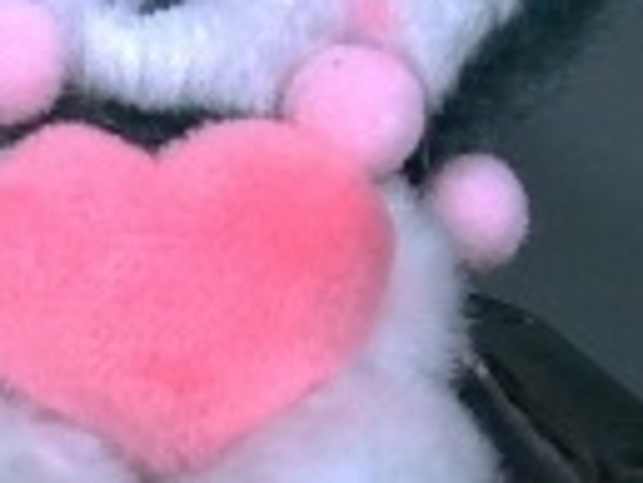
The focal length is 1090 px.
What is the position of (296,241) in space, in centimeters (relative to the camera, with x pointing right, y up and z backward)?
(-0.2, 0.0, -6.6)

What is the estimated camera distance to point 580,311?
132 mm

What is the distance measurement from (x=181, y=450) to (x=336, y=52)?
0.026 meters

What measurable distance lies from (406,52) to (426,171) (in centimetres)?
1.1

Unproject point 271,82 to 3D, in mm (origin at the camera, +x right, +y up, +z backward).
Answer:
(-3, 10, -71)

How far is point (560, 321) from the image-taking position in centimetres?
13.2

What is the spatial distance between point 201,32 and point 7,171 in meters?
0.015

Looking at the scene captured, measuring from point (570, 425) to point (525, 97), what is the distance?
0.023 meters

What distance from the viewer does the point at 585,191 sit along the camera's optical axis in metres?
0.134

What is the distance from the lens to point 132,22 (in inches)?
2.73

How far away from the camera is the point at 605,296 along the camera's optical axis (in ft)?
0.436

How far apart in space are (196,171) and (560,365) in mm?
39

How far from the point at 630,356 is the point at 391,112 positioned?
73 mm

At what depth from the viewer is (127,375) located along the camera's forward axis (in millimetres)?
63

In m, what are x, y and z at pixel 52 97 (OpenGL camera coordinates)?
(-0.018, 0.010, -0.070)

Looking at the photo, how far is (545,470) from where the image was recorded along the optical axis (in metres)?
0.079

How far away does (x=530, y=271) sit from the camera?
132 mm

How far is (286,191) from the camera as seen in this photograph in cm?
6.6
